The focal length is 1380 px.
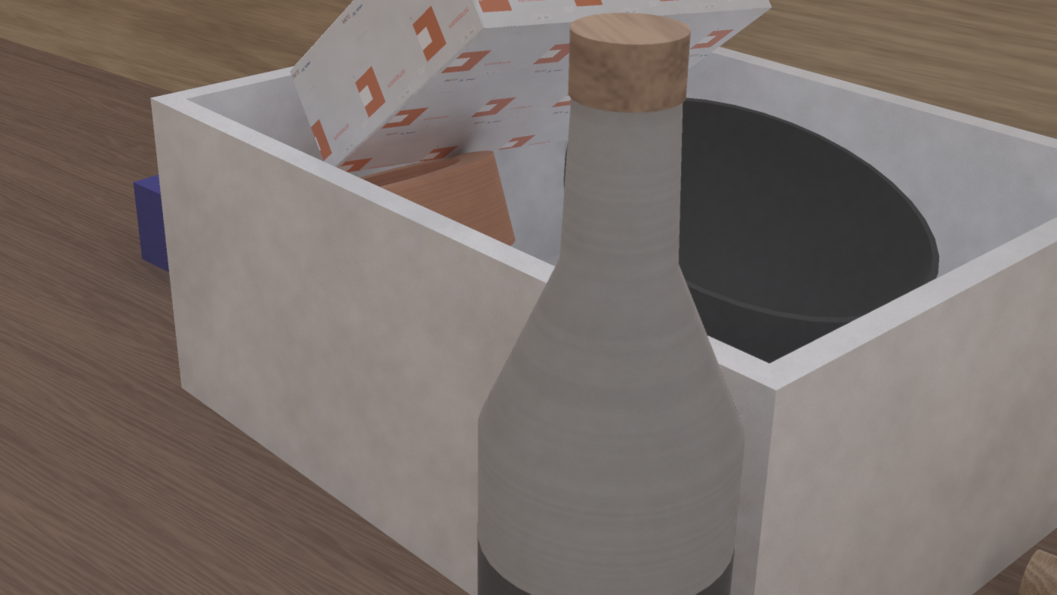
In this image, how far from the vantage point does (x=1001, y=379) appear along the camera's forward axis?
1.862 ft

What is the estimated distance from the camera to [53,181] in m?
1.063

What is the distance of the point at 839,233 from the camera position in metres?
0.631

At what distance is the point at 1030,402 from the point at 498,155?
15.33 inches

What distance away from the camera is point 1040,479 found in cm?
63.6

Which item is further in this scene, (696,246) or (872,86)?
(872,86)

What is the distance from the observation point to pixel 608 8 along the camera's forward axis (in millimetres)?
651

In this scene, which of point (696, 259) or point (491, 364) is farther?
point (696, 259)

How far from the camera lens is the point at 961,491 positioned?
0.577 metres

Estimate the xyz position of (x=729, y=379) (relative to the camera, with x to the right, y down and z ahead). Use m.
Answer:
(0.067, 0.027, 0.460)

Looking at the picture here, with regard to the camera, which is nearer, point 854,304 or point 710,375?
point 710,375

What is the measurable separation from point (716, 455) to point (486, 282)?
0.191 meters

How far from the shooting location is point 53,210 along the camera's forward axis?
3.319 ft

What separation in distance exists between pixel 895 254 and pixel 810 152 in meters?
0.067

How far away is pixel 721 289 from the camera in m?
0.615

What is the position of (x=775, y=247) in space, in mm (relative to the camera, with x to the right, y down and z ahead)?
(114, -23, 641)

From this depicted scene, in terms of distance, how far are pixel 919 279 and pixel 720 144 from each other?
121 millimetres

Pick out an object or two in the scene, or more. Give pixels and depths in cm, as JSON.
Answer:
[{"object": "bottle", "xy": [614, 360], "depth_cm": 35.8}]
